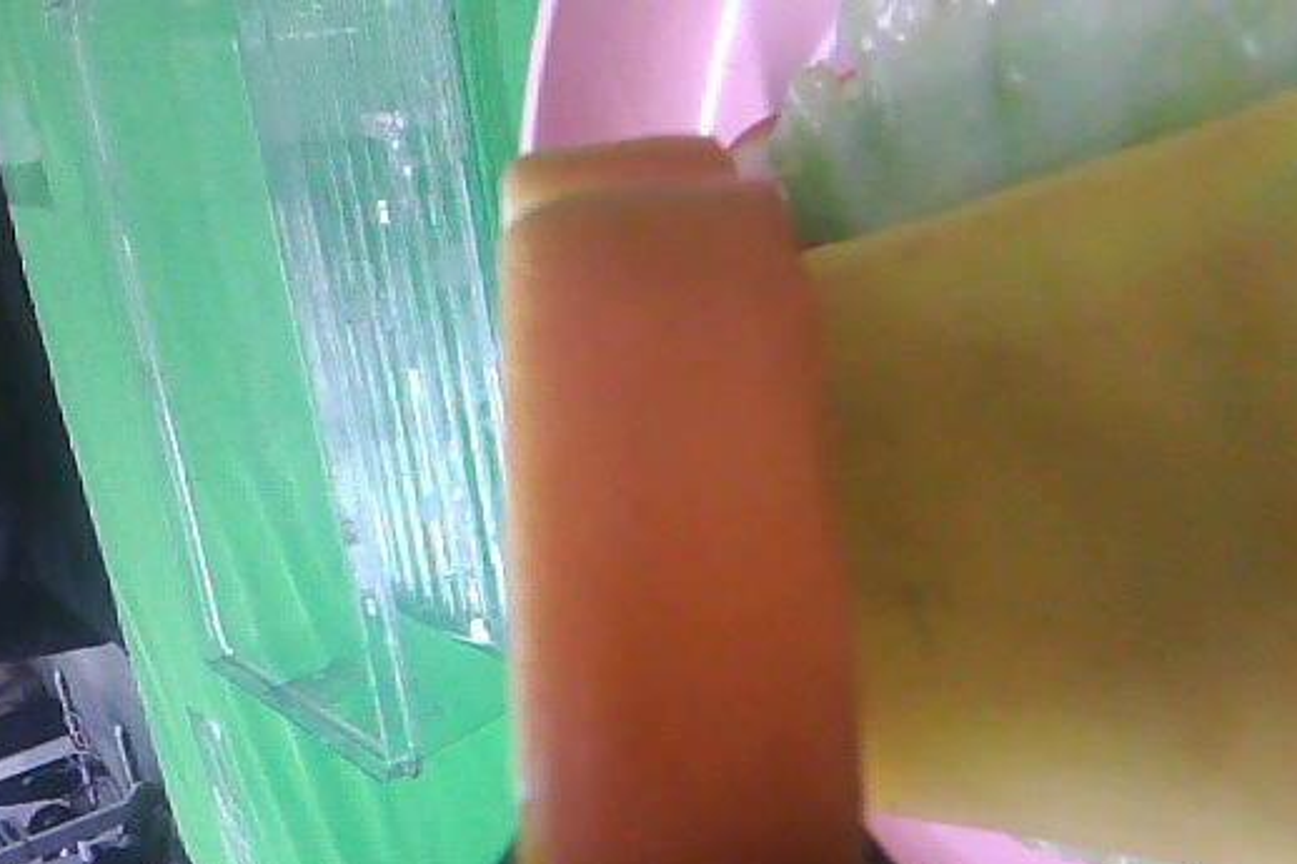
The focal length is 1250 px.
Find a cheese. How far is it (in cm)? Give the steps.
Position in the image: (1130, 599)
Edges: (1059, 176), (1163, 857)
Apparent span = √((1163 - 1059)² + (857 - 176)²) = 689 px
True span ≈ 7.6 cm
Depth = focal length × true span / apparent span = 1250 × 7.6 / 689 = 13.8 cm
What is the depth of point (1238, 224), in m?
0.114
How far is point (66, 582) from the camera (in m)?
1.101
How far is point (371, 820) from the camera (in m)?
0.446
